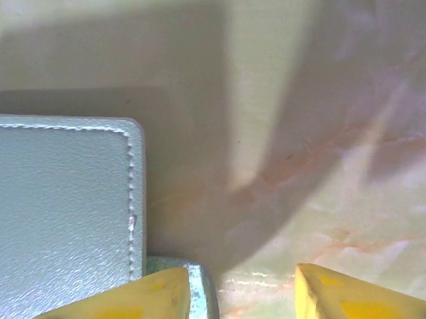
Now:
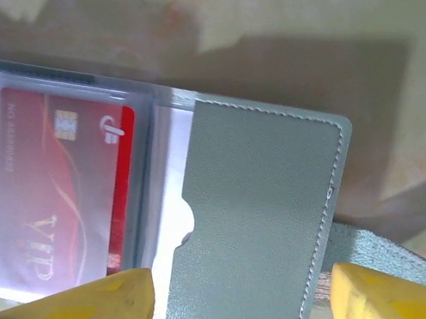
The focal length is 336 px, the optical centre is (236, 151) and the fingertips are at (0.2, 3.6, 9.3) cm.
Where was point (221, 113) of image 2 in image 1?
out of view
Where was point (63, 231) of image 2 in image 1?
out of view
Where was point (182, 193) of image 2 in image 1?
out of view
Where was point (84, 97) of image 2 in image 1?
out of view
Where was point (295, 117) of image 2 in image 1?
[68, 129]
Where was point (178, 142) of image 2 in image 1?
out of view
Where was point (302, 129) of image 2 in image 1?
[81, 144]
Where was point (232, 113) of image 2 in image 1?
out of view
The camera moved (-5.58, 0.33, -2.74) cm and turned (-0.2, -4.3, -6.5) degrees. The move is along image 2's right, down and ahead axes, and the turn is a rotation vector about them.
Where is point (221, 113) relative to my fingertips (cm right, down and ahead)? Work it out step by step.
In image 1: out of view, so can't triangulate
Depth: about 12.6 cm
Right of the camera = (x - centre x) * depth / focal length = (221 - 236) * 12.6 / 336 = -0.6 cm
Down from the camera = (y - centre y) * depth / focal length = (113 - 151) * 12.6 / 336 = -1.4 cm
From the fingertips = (right, down, depth) - fingertips = (-0.6, -1.4, 12.6) - (0.2, 3.6, 9.3) = (-0.8, -5.0, 3.3) cm
Between the fingers? no
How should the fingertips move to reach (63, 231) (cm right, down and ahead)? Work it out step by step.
In image 1: out of view, so can't triangulate
Depth: about 13.7 cm
Right of the camera = (x - centre x) * depth / focal length = (63 - 236) * 13.7 / 336 = -7.1 cm
Down from the camera = (y - centre y) * depth / focal length = (231 - 151) * 13.7 / 336 = 3.3 cm
From the fingertips = (right, down, depth) - fingertips = (-7.1, 3.3, 13.7) - (0.2, 3.6, 9.3) = (-7.3, -0.3, 4.4) cm
Between the fingers? no
